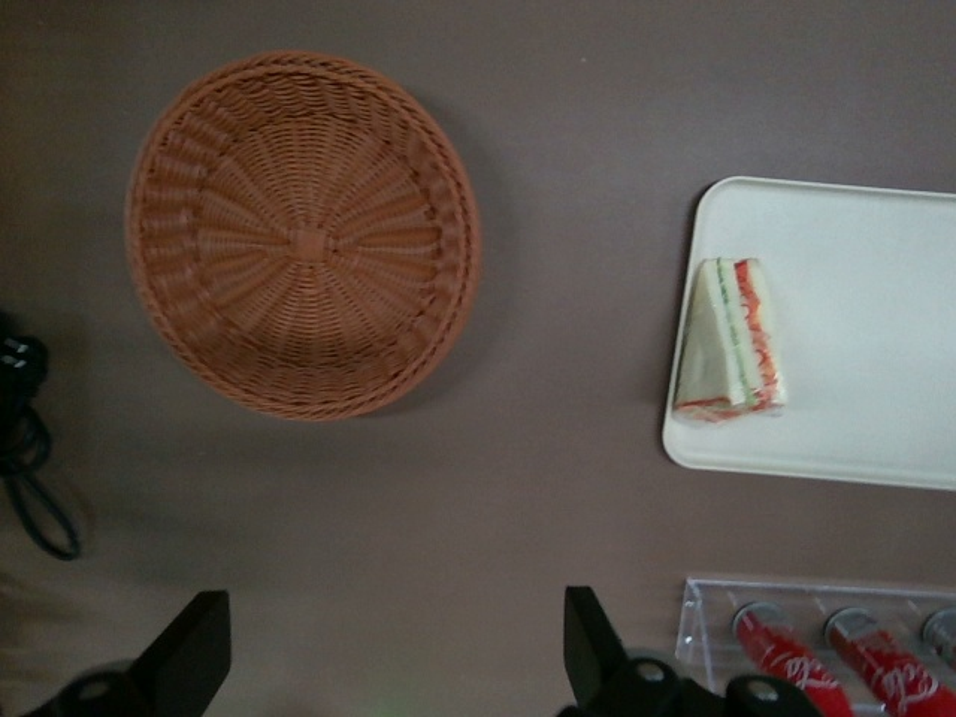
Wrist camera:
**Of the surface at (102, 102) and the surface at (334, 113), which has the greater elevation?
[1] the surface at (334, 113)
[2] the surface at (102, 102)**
1

